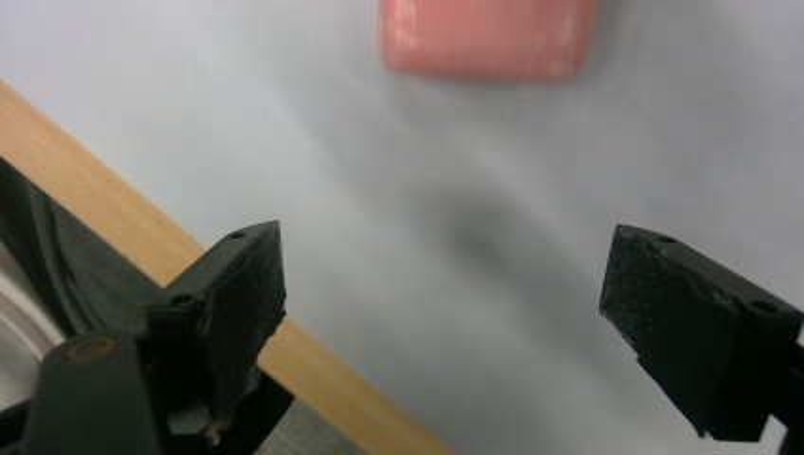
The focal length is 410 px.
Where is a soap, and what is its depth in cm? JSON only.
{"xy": [488, 36], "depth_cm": 10.0}
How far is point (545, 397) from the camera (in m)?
0.165
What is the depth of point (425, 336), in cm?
16.2
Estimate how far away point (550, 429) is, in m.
0.170
